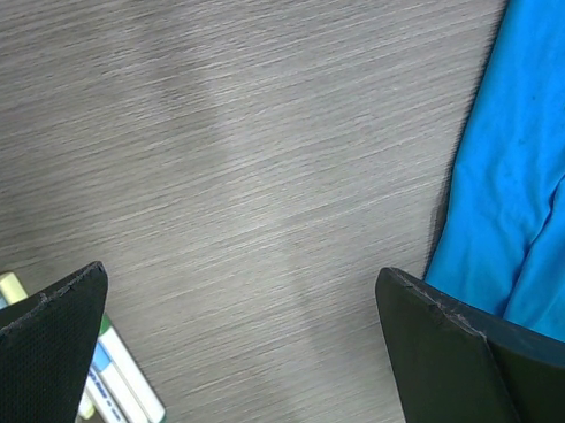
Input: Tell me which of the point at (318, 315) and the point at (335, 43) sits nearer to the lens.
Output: point at (335, 43)
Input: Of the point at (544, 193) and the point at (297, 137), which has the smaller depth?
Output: point at (297, 137)
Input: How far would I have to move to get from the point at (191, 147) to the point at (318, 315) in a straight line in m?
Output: 0.162
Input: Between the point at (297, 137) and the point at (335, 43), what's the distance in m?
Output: 0.064
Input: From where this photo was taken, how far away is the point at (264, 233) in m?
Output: 0.320
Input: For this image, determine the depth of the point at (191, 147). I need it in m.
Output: 0.289
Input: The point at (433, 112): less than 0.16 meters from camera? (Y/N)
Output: N.
